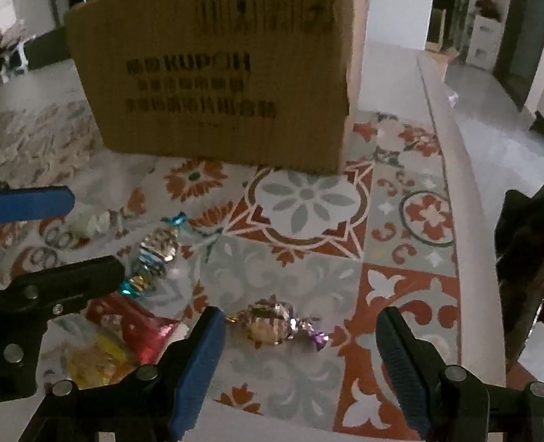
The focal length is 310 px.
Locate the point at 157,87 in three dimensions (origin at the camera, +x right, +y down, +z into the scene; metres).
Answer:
(-0.086, -0.098, 0.204)

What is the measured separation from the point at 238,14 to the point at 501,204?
1497 millimetres

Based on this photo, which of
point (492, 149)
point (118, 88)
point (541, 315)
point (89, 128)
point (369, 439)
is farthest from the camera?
point (492, 149)

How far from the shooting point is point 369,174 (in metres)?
0.229

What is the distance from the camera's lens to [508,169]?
133.0 centimetres

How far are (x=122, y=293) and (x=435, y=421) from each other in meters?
0.163

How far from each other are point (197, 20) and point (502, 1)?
3.644 metres

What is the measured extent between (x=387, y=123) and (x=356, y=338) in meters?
0.216

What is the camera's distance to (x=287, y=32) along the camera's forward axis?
151 millimetres

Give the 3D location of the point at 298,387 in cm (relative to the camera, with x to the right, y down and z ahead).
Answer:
(1.1, 7.9, 13.2)

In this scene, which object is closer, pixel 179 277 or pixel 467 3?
pixel 179 277

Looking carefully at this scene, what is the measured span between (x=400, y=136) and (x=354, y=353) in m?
0.207

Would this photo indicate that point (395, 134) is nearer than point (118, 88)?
No

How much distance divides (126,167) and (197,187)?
0.084 m

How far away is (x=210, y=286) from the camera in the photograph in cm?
17.5

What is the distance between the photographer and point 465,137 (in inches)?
60.46

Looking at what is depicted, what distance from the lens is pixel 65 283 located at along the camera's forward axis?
98 mm

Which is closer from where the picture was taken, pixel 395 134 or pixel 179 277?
pixel 179 277

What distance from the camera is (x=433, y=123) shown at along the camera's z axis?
0.280 metres

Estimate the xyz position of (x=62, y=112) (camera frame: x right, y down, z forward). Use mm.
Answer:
(-335, -170, 386)

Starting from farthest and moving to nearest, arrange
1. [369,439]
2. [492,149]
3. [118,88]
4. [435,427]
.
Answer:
[492,149] > [118,88] > [369,439] > [435,427]

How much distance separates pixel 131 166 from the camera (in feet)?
0.851

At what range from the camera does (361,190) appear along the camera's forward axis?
0.717 feet
